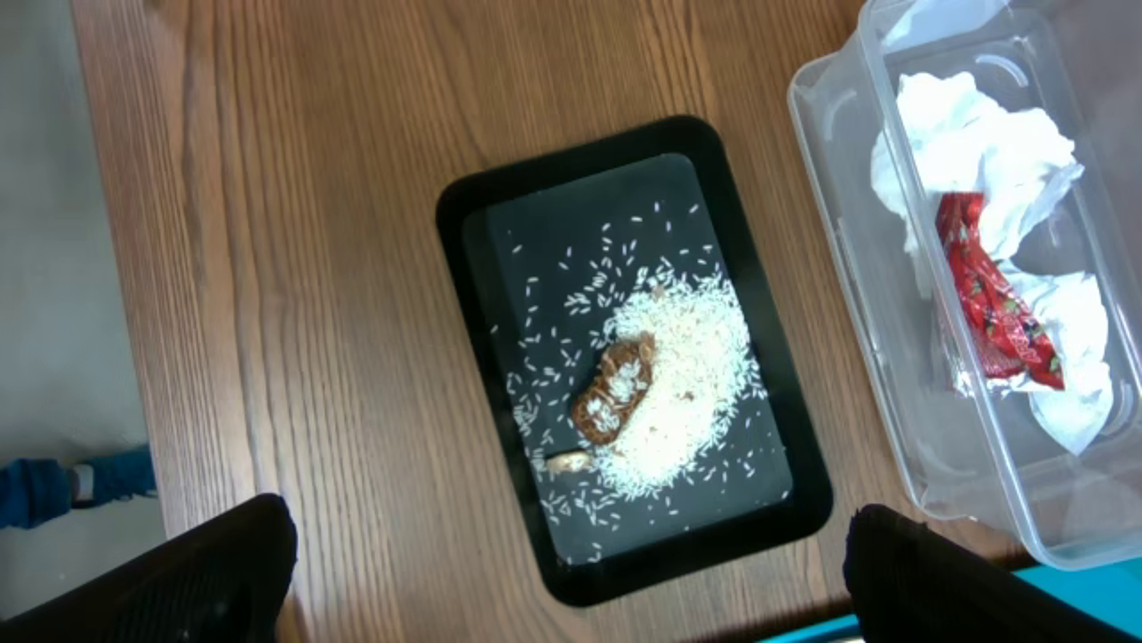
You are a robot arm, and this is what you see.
Determine whether the black tray is narrower than 10 inches. (Y/N)
Y
Next: overall length of the black tray. Report lengths in inches. Reply in plain English.
My estimate is 11.3 inches.
